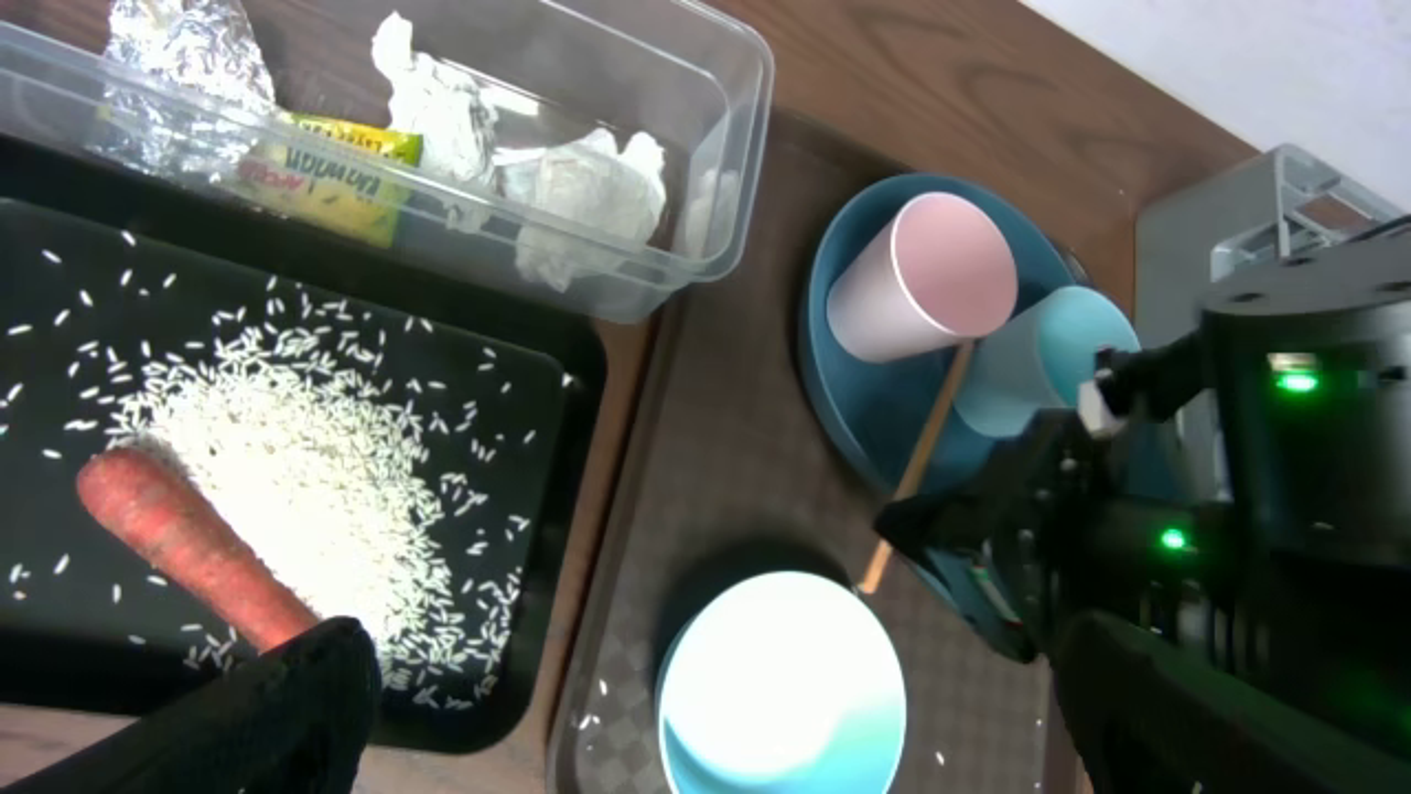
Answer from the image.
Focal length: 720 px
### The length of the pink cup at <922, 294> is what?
97 millimeters

